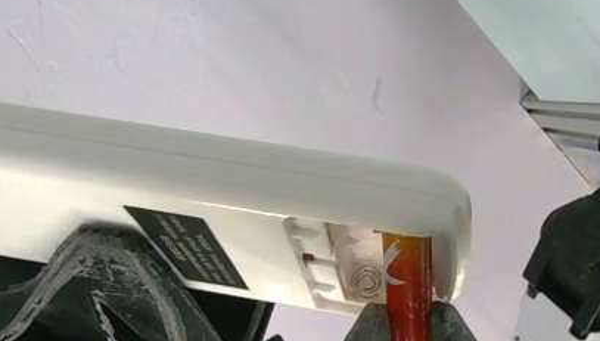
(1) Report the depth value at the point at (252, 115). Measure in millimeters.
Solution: 695 mm.
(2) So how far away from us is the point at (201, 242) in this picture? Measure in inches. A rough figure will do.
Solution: 6 in.
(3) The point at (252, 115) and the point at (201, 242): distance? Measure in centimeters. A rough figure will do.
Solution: 56 cm.
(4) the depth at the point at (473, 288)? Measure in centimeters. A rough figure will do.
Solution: 74 cm.
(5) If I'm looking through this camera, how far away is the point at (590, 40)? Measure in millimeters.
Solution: 449 mm.
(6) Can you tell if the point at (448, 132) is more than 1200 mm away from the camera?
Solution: No.
